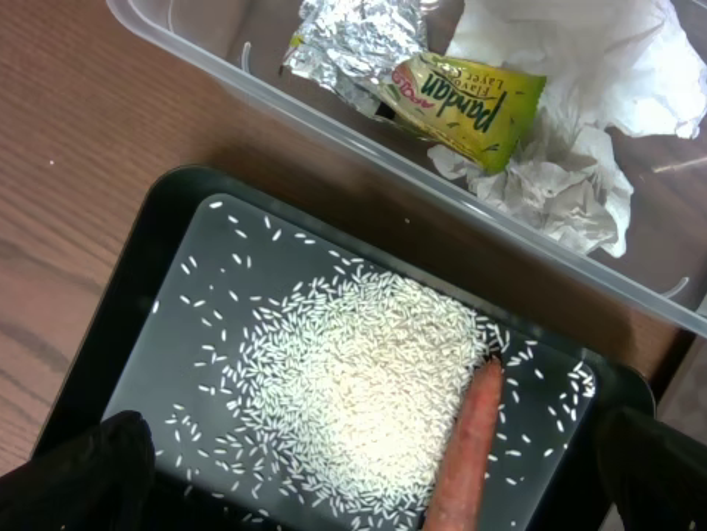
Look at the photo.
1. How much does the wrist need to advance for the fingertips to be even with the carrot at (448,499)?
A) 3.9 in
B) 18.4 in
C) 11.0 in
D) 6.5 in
A)
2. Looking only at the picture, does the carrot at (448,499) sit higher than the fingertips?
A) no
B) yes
A)
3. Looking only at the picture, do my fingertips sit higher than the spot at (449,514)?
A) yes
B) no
A)
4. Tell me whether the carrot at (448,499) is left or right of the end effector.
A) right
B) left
A)
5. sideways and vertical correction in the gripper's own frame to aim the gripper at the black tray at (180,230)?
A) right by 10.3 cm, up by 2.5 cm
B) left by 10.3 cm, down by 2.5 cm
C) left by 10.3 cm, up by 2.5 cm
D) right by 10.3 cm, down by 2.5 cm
B)
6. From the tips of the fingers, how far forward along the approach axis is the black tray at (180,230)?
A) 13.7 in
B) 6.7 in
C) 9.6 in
B)
